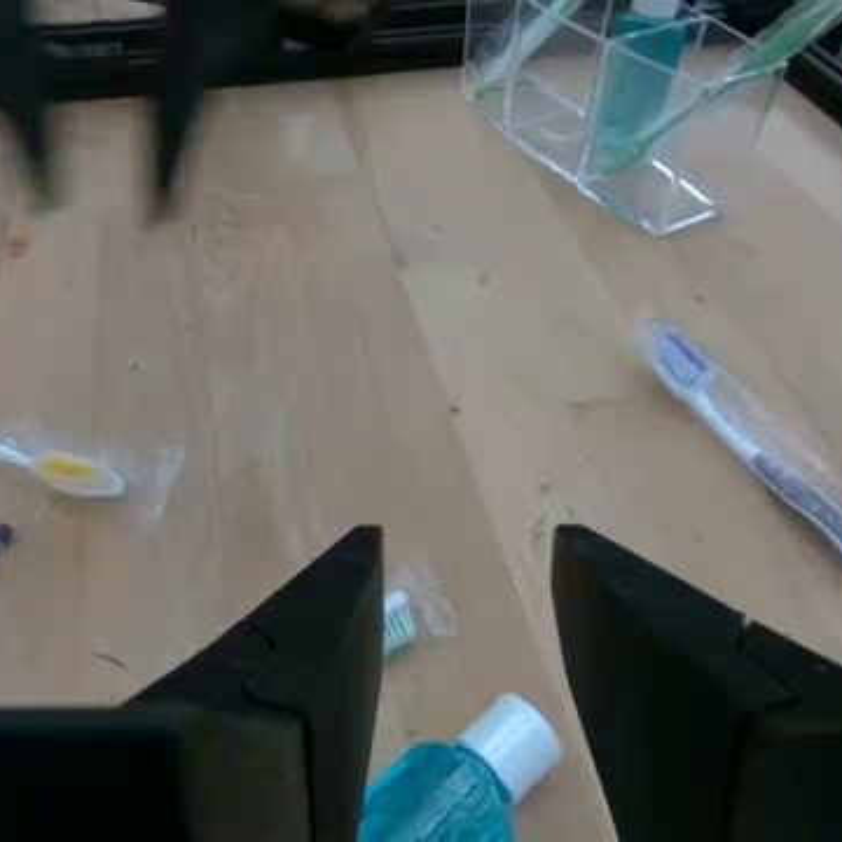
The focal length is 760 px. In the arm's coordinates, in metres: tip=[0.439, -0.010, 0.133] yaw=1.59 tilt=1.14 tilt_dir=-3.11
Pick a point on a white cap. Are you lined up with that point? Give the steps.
White cap: pixel (513, 737)
Spot straight below the gripper: (446, 815)
Gap right in the image ≈ 0.018 m
Gap up in the image ≈ 0.019 m
Image right, in the arm's axes = (cos(yaw), sin(yaw)) = (cos(1.59), sin(1.59)) = (-0.019, 1.000)
Image up, in the arm's axes = (-sin(yaw), cos(yaw)) = (-1.000, -0.019)
Move = gap right × image right + gap up × image up = 0.018 × (-0.019, 1.000) + 0.019 × (-1.000, -0.019) = (-0.019, 0.018) m
New position = tip + move = (0.439, -0.010) + (-0.019, 0.018) = (0.420, 0.008) m
Distance to move = √((-0.019)² + 0.018²) = 0.026 m
Lined up (within 0.02 m)? 0.026 ≥ 0.02, so no
